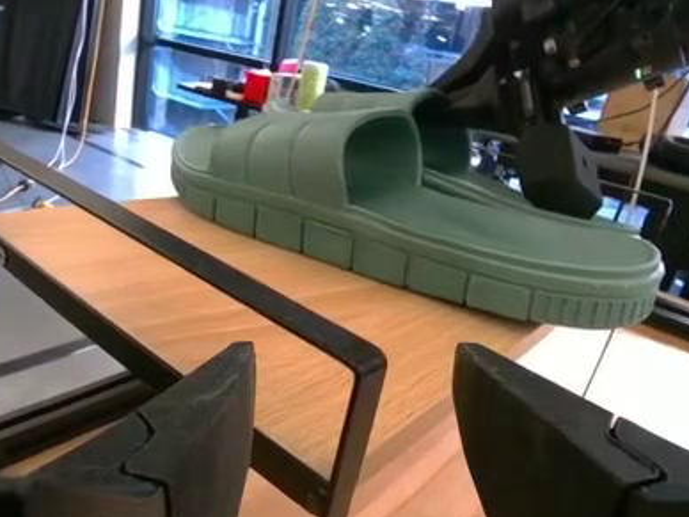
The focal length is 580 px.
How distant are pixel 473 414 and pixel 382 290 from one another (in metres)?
0.134

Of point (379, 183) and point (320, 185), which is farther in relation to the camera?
point (379, 183)

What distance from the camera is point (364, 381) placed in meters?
0.111

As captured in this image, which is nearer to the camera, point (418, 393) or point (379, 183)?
point (418, 393)

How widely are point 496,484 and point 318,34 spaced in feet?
13.198

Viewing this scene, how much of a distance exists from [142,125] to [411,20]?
246.4 centimetres

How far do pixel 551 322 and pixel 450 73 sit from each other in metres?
0.219

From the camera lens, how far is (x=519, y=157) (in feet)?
1.078

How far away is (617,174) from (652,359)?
482mm

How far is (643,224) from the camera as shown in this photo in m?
0.984

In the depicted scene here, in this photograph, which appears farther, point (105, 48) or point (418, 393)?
point (105, 48)

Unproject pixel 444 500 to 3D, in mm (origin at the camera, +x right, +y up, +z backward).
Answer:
(57, -138, -329)

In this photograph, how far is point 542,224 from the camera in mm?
266

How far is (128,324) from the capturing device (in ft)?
0.551

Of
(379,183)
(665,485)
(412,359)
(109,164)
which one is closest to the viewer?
(665,485)

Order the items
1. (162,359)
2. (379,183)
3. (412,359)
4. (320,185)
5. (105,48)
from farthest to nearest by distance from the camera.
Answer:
1. (105,48)
2. (379,183)
3. (320,185)
4. (412,359)
5. (162,359)

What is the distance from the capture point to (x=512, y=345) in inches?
8.20

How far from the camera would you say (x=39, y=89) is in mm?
4194

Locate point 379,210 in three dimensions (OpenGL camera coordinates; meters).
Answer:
(0.014, 0.020, -0.249)

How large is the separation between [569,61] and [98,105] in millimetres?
4847

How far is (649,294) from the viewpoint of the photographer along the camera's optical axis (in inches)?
8.82

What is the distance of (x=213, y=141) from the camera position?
0.254 meters

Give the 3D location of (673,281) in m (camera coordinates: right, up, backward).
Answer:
(0.536, -0.038, -0.973)
